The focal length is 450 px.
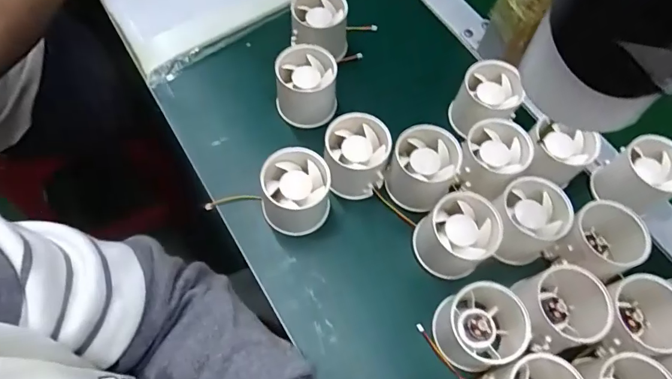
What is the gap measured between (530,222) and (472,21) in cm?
23.9

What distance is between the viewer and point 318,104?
1.259 ft

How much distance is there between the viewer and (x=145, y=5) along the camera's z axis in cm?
51.0

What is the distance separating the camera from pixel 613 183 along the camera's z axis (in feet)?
1.257

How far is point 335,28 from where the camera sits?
40.8cm

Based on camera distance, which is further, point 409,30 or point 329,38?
point 409,30

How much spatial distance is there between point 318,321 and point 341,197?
10.2 centimetres

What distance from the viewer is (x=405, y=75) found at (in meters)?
0.466

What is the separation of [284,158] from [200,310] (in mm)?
129

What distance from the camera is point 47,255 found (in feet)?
0.735

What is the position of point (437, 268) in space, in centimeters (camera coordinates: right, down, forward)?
(7.6, 5.9, 33.4)

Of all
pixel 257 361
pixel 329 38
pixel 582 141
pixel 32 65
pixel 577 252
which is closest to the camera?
pixel 257 361

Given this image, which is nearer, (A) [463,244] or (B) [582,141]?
(A) [463,244]

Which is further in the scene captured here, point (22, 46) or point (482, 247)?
point (22, 46)

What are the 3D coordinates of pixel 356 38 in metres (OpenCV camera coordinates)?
(0.021, -0.153, 0.454)

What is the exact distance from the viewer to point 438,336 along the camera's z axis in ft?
1.098

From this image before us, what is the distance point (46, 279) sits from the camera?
21.7cm

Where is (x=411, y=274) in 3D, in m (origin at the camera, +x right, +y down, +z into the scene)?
(0.060, 0.067, 0.355)

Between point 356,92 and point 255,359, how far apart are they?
0.929 feet

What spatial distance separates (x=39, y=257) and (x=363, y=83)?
32.8 centimetres

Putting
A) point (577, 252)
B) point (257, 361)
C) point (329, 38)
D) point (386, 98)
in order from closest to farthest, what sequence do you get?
point (257, 361) → point (577, 252) → point (329, 38) → point (386, 98)

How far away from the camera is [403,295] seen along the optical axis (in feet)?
1.137

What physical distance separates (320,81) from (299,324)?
19.9 cm
